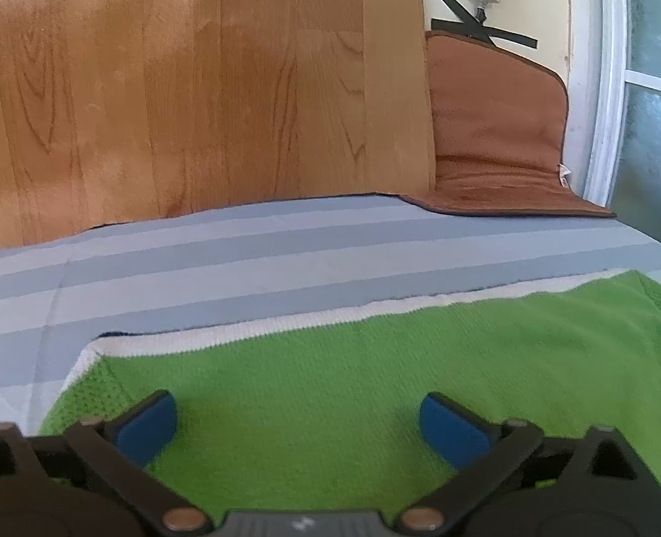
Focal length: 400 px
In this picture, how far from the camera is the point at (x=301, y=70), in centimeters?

Approximately 45.8 cm.

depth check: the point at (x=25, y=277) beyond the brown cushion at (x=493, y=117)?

No.

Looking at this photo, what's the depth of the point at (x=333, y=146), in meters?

Estimated at 0.515 m.

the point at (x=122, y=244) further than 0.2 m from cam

Yes.

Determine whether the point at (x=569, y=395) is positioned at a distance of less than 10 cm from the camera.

No.

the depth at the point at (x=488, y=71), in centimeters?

About 53.5 cm from the camera.

